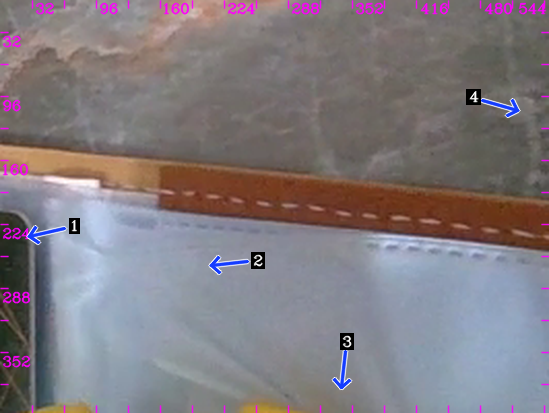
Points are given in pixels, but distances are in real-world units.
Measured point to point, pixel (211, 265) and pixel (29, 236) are 1 inch apart.
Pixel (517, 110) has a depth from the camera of 3 inches.
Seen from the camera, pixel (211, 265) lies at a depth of 4 inches.
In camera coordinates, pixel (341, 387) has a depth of 4 inches.
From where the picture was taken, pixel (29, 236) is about 4 inches away.
